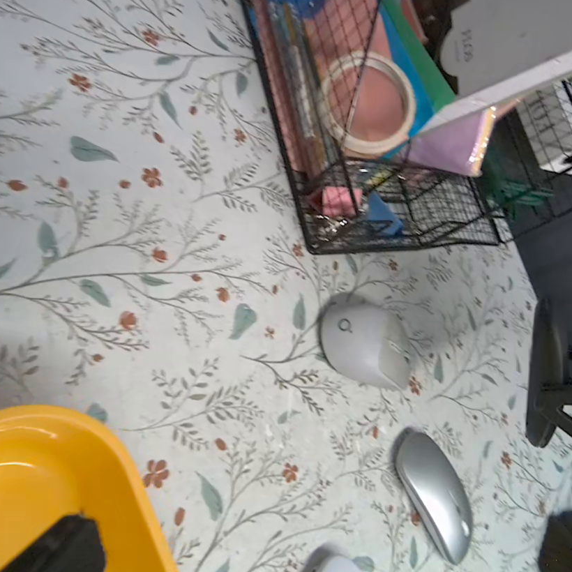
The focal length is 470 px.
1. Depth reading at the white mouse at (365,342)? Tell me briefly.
411 mm or so.
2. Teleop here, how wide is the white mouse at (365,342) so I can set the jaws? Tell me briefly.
Something like 65 mm.
